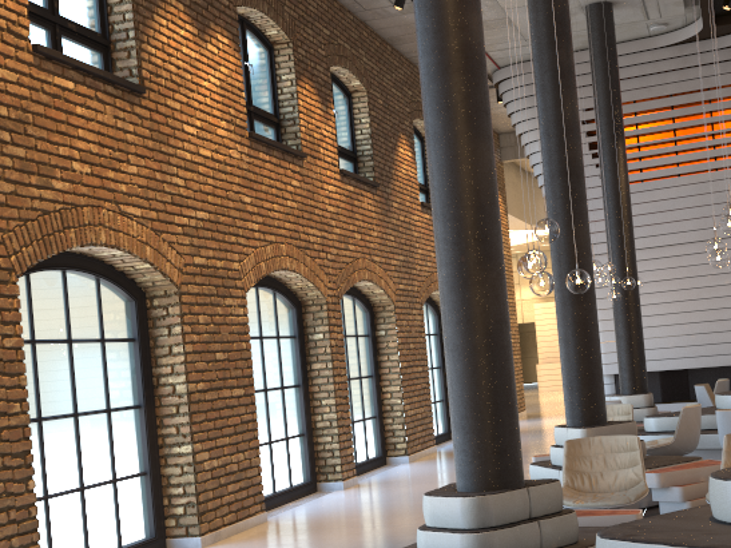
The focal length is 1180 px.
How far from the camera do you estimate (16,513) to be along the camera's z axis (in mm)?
7598

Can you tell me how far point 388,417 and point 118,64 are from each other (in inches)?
309

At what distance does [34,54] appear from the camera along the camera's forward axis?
8.47 m

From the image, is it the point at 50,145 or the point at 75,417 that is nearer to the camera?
the point at 50,145

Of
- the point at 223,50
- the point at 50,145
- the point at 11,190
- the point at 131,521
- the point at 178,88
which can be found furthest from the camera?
the point at 223,50

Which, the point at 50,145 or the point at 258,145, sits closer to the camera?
the point at 50,145

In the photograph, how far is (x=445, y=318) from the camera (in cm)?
643

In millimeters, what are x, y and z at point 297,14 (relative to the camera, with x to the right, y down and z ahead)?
(-786, -3014, 13945)

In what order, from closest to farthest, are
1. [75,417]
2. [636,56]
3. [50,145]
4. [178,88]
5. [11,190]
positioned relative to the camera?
[11,190] < [50,145] < [75,417] < [178,88] < [636,56]

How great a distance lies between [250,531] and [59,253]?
3.61 metres

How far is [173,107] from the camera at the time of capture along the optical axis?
10472 millimetres

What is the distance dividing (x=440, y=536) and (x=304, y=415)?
297 inches

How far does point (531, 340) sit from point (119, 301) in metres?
38.1

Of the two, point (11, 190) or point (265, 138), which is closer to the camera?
point (11, 190)

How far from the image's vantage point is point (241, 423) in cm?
1113

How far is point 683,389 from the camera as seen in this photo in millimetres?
19247

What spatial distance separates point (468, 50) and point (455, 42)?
8 centimetres

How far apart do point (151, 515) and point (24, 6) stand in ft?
13.9

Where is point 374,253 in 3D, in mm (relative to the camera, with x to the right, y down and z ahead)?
(129, -270, 15841)

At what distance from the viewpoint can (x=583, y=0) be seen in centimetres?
1583

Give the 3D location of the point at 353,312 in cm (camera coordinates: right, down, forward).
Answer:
(-16, 52, 1591)

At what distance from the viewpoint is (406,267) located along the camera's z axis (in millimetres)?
17395

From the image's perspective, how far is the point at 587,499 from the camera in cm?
821
